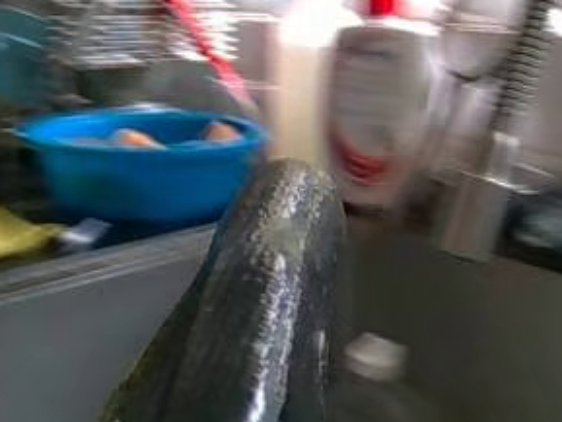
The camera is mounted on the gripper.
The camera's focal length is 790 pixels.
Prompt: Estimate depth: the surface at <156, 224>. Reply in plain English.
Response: 52.6 centimetres from the camera.

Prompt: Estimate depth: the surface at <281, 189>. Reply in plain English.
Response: 8.7 centimetres from the camera.

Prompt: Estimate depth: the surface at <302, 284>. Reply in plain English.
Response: 7.1 centimetres from the camera.

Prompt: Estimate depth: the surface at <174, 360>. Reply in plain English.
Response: 6.3 centimetres from the camera.

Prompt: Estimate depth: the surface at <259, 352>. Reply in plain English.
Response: 6.3 centimetres from the camera.

